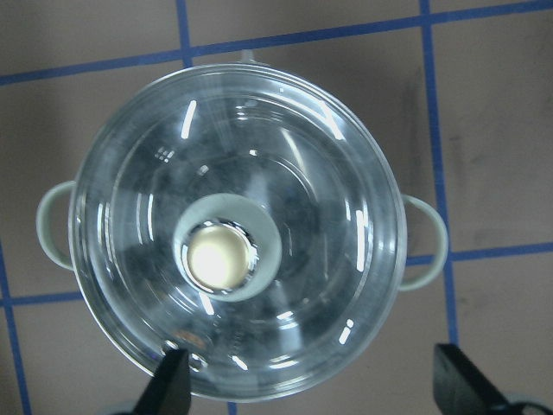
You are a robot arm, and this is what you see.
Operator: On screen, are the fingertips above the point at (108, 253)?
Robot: no
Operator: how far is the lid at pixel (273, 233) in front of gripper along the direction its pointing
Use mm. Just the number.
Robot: 122
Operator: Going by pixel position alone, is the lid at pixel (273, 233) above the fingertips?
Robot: yes
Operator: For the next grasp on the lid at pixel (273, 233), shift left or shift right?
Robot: left
